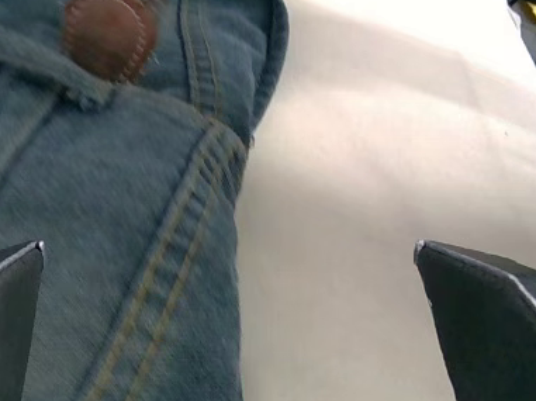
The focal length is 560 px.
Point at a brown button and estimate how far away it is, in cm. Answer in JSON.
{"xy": [109, 26], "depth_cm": 19.1}
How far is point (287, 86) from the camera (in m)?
0.268
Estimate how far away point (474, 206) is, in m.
0.235
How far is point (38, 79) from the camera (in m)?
0.195
